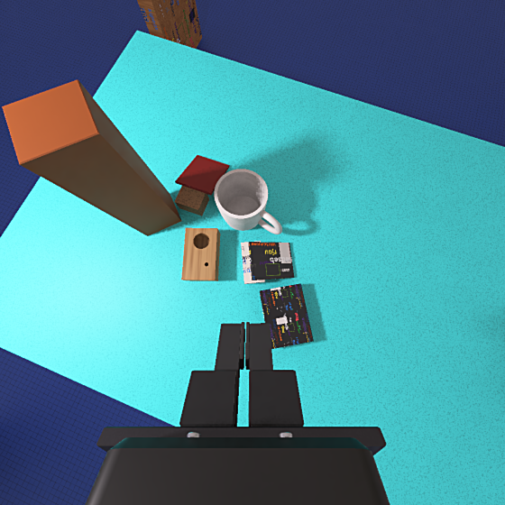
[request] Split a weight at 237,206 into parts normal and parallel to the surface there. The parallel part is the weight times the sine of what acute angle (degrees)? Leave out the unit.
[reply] 0
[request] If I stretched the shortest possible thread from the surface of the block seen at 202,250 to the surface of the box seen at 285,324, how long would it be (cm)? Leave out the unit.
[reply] 7.1
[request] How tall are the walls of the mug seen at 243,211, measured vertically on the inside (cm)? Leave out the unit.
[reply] 7.0
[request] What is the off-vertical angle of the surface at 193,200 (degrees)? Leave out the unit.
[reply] 90
